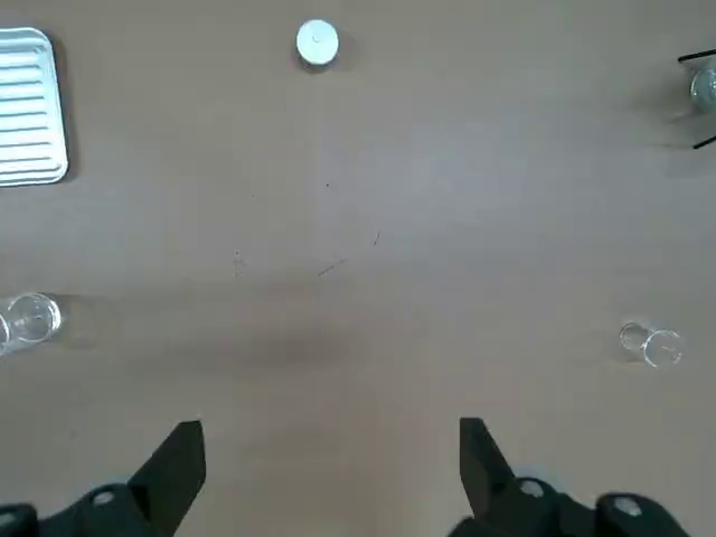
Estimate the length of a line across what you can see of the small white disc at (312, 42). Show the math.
Actual span ≈ 5.1 cm
Edges: (297, 42), (338, 42)
Span in the image = 338 - 297 = 41 px
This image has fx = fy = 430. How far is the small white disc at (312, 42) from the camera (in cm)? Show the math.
Distance = focal length * actual span / span in the image = 430 * 5.1 / 41 = 53.5 cm
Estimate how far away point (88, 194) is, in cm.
59.1
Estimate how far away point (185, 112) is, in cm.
57.8
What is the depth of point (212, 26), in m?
0.57
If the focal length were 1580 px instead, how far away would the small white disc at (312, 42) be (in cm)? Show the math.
Distance = focal length * actual span / span in the image = 1580 * 5.1 / 41 = 196.5 cm
